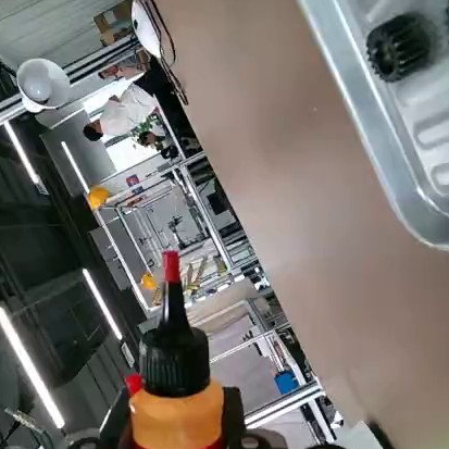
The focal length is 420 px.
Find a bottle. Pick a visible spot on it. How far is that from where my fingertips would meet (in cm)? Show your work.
Where the fingertips would meet: at (182, 403), depth ≈ 15.6 cm
Bottle: at (176, 403), depth ≈ 12.5 cm
Forward = object depth - fingertip depth = 12.5 - 15.6 = -3.1 cm
Right of the fingertips ≈ 0.0 cm
Down from the fingertips ≈ -1.1 cm
Total distance = sqrt(forward^2 + right^2 + down^2) = sqrt((-3.1)^2 + 0.0^2 + (-1.1)^2) = 3.3 cm
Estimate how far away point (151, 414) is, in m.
0.124
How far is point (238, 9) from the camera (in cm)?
34.2
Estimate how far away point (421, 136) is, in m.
0.183
